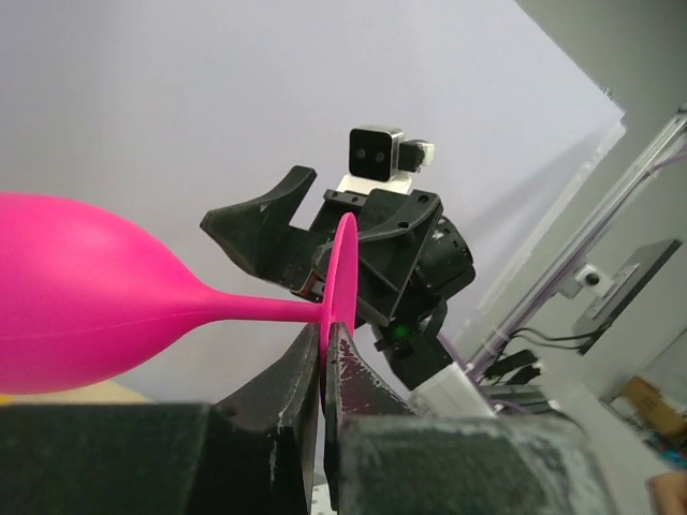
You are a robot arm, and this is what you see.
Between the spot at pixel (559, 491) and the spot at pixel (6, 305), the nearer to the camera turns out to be the spot at pixel (559, 491).
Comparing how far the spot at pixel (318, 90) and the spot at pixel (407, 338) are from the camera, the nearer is the spot at pixel (407, 338).
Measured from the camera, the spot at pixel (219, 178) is 27.2in away.
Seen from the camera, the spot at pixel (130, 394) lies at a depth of 29.2in.
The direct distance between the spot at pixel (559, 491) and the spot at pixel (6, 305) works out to 5.9in.
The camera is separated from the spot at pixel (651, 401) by 95.3in.
